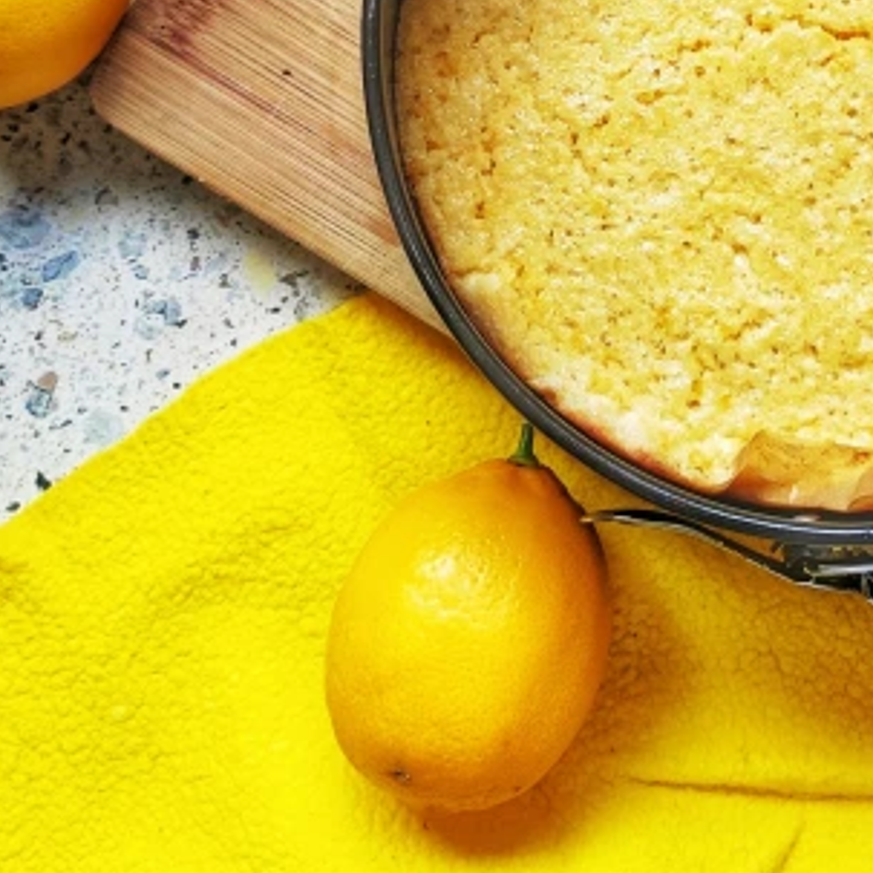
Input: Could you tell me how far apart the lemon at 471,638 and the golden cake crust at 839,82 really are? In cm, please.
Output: 13.9 centimeters
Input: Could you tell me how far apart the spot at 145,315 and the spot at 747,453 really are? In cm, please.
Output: 15.7 centimeters
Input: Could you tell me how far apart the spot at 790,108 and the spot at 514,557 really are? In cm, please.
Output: 11.1 centimeters
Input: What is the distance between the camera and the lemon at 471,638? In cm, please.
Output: 61.0 centimeters
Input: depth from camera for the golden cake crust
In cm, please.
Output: 62.1 centimeters
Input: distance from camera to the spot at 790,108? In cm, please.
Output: 62.0 centimeters
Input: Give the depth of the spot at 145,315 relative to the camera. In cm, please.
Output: 67.7 centimeters
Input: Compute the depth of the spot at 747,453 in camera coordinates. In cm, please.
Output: 60.8 centimeters
